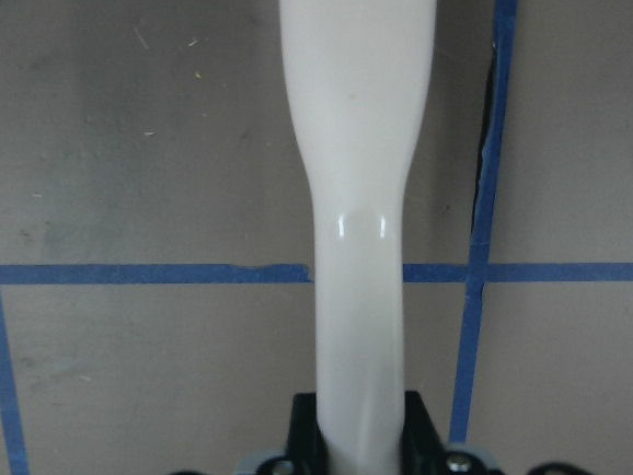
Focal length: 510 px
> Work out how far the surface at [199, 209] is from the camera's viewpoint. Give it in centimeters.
~23.7 cm.
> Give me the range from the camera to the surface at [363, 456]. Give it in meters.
~0.135 m.
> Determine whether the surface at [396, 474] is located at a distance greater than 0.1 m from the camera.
Yes.
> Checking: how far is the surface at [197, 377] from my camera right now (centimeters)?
~26.2 cm.
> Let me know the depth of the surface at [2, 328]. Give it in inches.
~9.8 in.
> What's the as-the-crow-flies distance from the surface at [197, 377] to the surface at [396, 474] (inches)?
~5.9 in.
